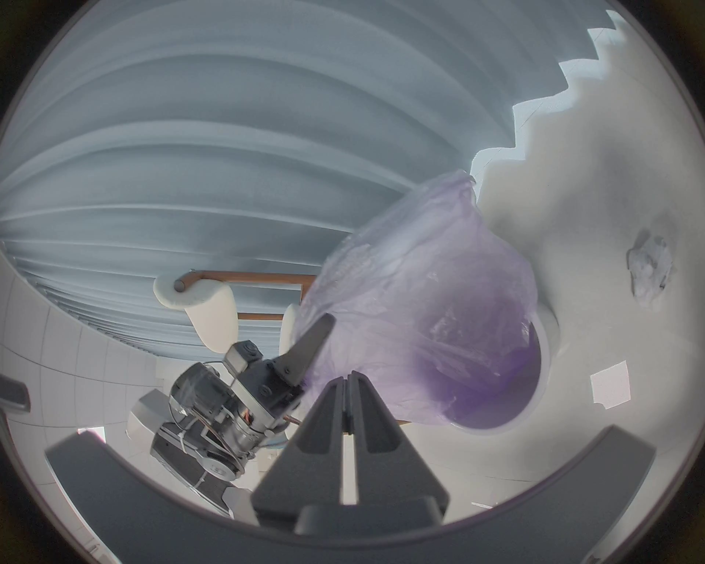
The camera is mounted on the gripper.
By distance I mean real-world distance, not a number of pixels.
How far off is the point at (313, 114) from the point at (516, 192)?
Approximately 19.0 inches.

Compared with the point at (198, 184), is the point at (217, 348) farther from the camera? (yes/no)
Yes.

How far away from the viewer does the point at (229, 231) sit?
Approximately 20.3 inches.

